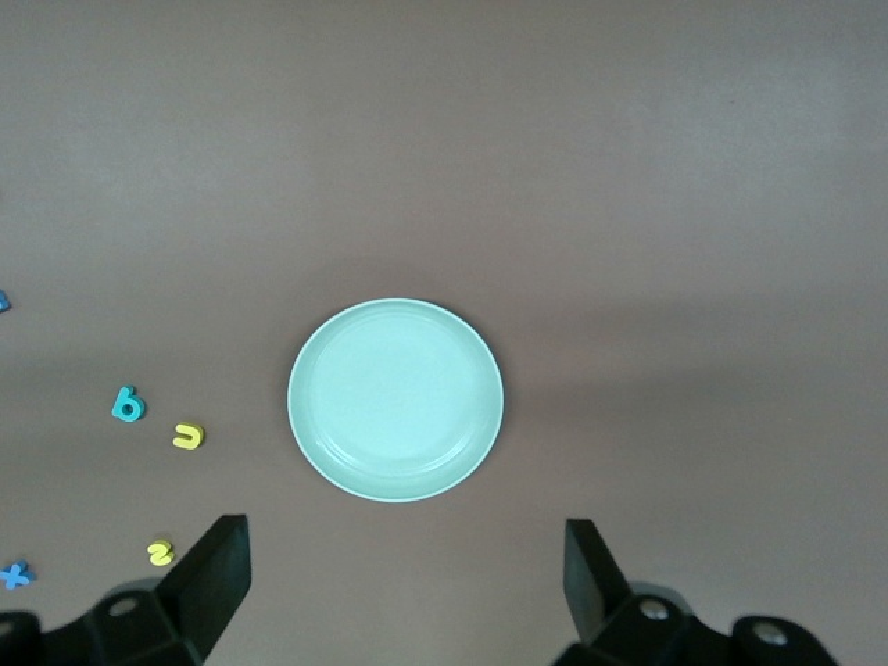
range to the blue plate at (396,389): 52 centimetres
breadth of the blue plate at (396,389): 20 centimetres
